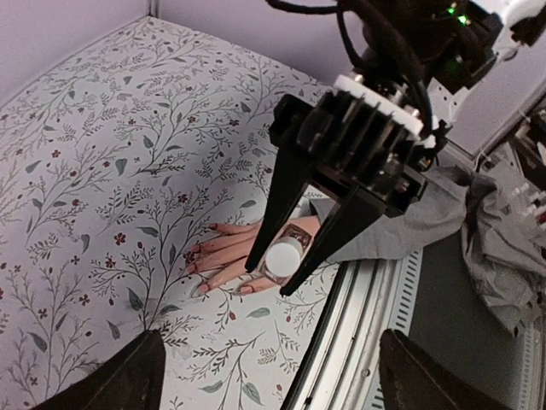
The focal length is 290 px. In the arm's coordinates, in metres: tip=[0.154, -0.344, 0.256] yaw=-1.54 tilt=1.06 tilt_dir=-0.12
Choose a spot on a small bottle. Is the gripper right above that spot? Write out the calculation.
Small bottle: pixel (281, 260)
Where the gripper would land: (217, 364)
Gap right in the picture ≈ 0.017 m
Gap up in the picture ≈ 0.052 m
Picture right, in the arm's axes = (cos(yaw), sin(yaw)) = (cos(-1.54), sin(-1.54)) = (0.031, -1.000)
Picture up, in the arm's axes = (-sin(yaw), cos(yaw)) = (1.000, 0.031)
Move = gap right · picture right + gap up · picture up = 0.017 · (0.031, -1.000) + 0.052 · (1.000, 0.031) = (0.053, -0.015) m
New position = tip + move = (0.154, -0.344) + (0.053, -0.015) = (0.207, -0.359) m
Length of the move = √(0.053² + (-0.015)²) = 0.055 m
Lined up (within 0.02 m)? 0.055 ≥ 0.02, so no
